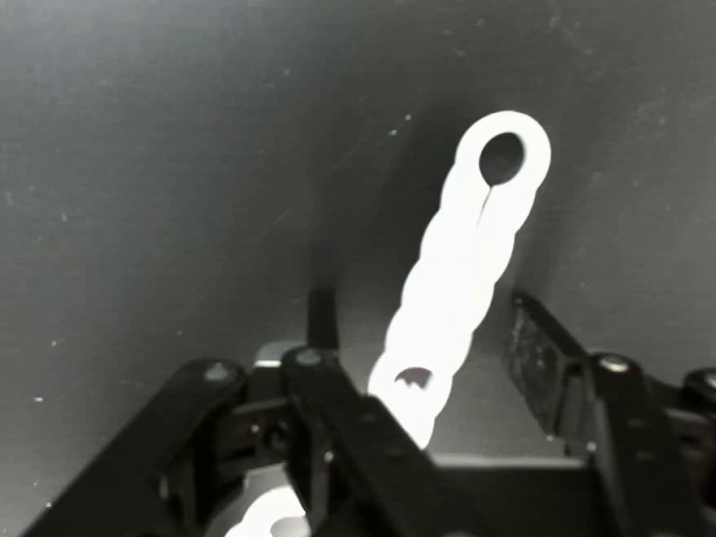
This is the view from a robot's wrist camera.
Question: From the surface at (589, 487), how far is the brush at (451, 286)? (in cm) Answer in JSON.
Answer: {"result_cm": 7.8}

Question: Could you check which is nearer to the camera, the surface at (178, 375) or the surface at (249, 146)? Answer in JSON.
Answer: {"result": "surface at (178, 375)"}

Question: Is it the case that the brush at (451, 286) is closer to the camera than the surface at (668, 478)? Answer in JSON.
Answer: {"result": false}

